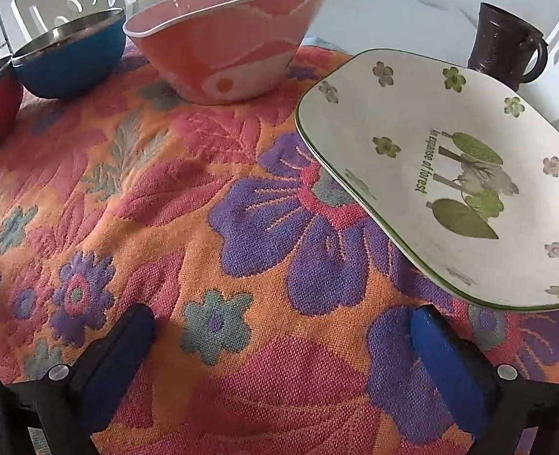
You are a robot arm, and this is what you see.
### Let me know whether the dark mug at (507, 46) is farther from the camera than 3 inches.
yes

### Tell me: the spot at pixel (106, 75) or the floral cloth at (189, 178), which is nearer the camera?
the floral cloth at (189, 178)

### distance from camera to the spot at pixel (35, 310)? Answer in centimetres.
11.1 centimetres

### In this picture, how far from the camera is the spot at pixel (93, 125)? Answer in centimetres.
19.2 centimetres

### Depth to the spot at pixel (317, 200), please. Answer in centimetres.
14.8 centimetres

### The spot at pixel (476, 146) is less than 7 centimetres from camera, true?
no

